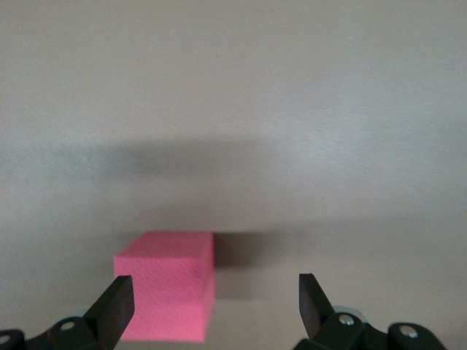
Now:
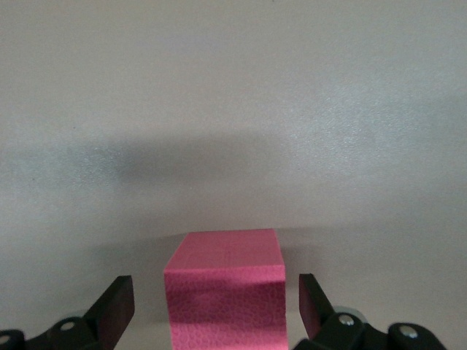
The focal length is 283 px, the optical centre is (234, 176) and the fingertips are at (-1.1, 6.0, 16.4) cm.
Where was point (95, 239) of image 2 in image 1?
[79, 230]
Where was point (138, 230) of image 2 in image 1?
[123, 224]
